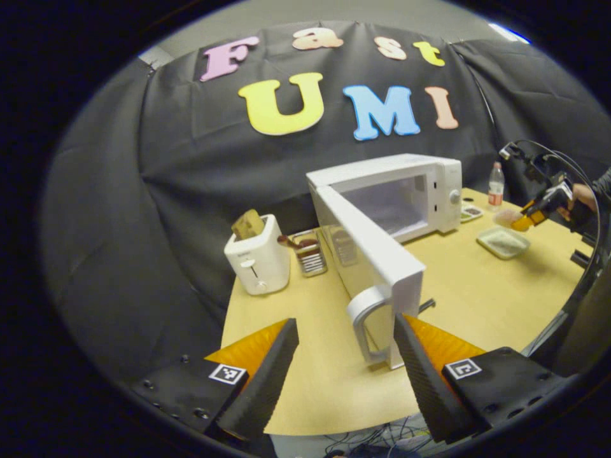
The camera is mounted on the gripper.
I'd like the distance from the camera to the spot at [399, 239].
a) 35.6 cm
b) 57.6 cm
b

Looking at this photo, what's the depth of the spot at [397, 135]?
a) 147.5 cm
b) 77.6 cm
b

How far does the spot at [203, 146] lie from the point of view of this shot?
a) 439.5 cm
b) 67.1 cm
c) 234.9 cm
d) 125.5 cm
b

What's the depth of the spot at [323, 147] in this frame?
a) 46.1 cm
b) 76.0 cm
b

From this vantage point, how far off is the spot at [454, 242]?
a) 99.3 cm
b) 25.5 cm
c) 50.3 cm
c

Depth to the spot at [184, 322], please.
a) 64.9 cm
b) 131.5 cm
a

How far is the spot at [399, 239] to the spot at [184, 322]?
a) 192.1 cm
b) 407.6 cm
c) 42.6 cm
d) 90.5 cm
d

